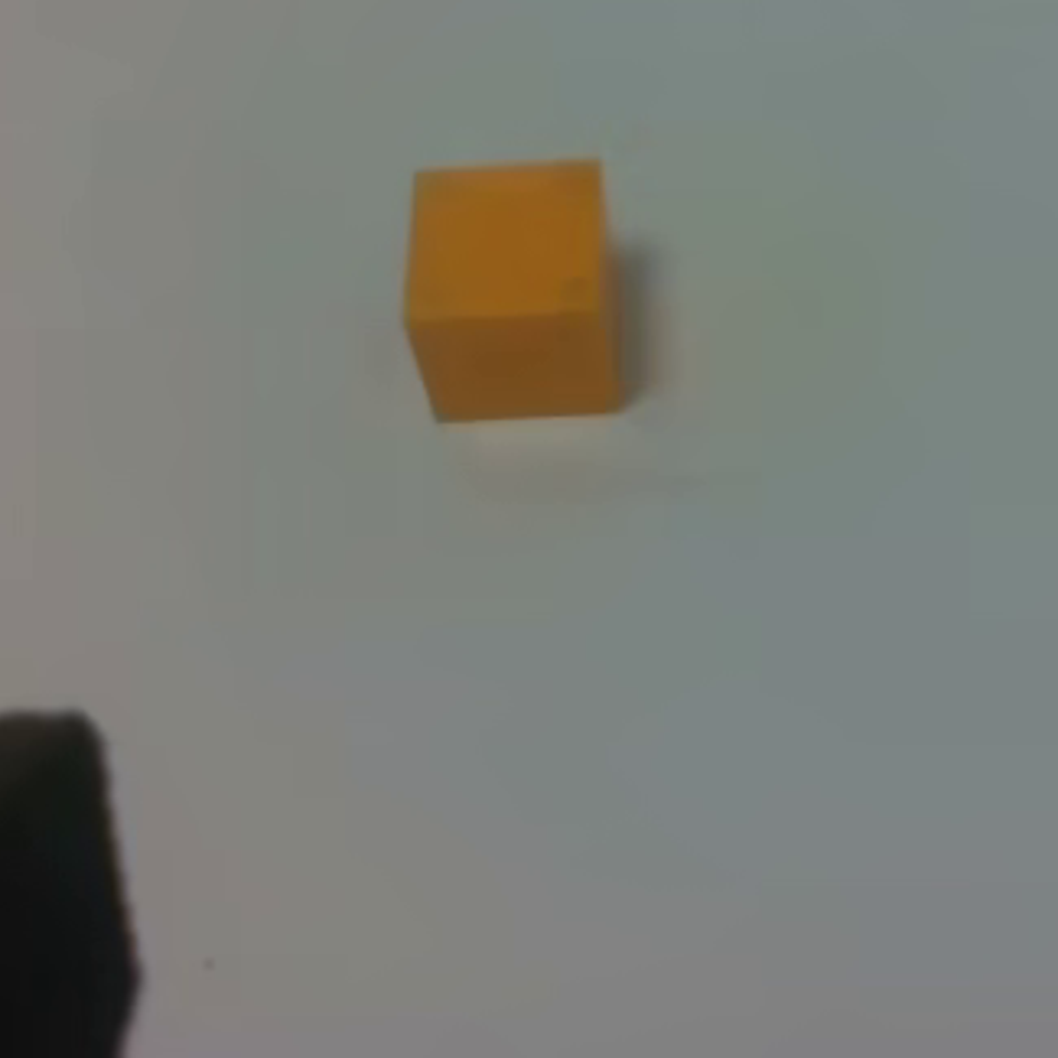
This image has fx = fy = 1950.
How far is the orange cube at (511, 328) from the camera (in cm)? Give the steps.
Actual span ≈ 5.2 cm
Edges: (501, 166), (517, 419)
Span in pixels = sqrt((517 - 501)^2 + (419 - 166)^2) = 254 px
Distance from the camera = focal length * actual span / span in pixels = 1950 * 5.2 / 254 = 39.9 cm
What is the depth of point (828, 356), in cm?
41.6
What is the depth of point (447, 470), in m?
0.401
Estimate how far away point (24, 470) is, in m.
0.404
